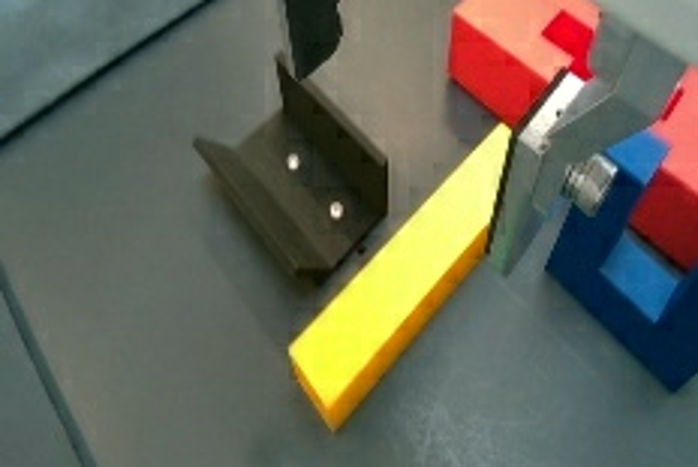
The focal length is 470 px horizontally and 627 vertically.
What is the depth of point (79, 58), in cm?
42.3
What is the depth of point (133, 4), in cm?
44.3
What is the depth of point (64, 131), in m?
0.405
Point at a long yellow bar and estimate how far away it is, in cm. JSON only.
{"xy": [362, 332], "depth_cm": 28.2}
